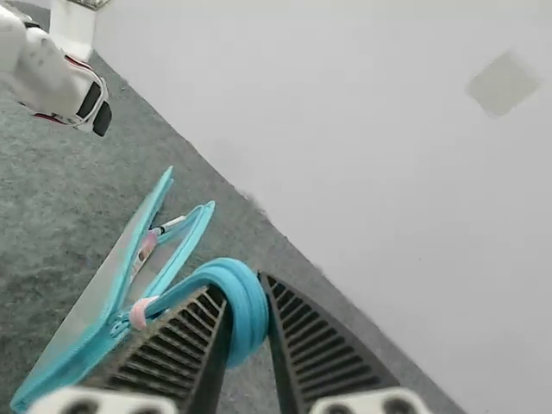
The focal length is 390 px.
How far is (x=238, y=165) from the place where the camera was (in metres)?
0.646

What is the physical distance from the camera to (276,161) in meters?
0.617

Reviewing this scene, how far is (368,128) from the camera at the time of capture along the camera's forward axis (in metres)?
0.545

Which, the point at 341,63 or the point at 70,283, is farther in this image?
the point at 341,63

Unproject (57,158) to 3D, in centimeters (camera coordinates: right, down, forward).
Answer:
(-28.0, -6.1, 48.1)

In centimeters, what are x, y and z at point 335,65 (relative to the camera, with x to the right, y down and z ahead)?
(6.9, -19.6, 53.9)

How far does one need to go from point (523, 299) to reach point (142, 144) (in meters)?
0.589

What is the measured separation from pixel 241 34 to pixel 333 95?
168 millimetres

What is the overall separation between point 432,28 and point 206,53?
33.1 cm

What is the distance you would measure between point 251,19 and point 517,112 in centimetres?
37.7

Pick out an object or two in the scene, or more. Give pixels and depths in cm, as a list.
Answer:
- pale wall (363, 130): 54.9 cm
- plain white wall (345, 130): 55.9 cm

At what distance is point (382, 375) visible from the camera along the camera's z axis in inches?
3.20

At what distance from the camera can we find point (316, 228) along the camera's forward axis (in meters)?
0.624

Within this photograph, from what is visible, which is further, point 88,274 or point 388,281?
point 388,281

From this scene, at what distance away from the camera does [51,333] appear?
13.23 inches

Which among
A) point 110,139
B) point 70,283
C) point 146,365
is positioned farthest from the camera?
point 110,139

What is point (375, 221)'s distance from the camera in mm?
582

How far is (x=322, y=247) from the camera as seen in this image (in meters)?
0.630
